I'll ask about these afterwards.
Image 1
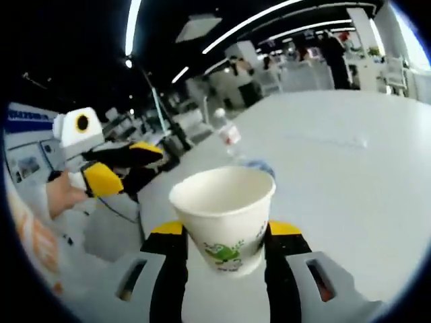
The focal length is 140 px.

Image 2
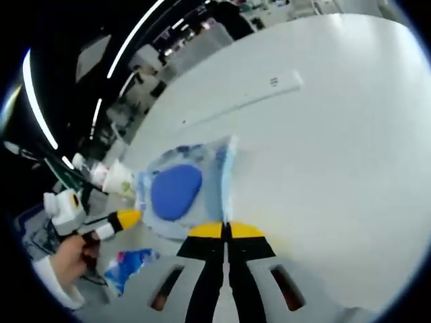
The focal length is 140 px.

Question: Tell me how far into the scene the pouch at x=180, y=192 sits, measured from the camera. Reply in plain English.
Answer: Its depth is about 16.4 centimetres.

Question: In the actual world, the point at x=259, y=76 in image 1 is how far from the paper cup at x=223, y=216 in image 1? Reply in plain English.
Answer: 312.2 centimetres

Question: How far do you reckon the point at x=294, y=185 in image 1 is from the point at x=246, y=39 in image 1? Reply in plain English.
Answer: Looks like 428.5 centimetres.

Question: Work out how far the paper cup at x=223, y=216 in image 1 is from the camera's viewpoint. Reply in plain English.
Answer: Roughly 6.6 centimetres.

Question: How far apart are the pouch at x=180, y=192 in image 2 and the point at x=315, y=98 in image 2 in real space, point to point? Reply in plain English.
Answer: That's roughly 19.6 centimetres.

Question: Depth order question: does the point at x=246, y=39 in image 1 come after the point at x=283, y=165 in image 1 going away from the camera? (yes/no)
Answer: Yes.

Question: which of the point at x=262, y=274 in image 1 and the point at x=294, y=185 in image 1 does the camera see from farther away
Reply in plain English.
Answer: The point at x=294, y=185 in image 1, I'd say.

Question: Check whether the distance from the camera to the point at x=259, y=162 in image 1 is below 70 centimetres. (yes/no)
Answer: Yes.

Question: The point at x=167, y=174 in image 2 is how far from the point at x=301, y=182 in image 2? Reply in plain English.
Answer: My estimate is 18.0 centimetres.

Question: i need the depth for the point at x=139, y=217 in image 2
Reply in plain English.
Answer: It's roughly 20.5 centimetres from the lens.

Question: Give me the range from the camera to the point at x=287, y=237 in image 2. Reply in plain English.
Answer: Looks like 8.7 centimetres.

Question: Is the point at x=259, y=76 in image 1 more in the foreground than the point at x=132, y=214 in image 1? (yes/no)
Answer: No.

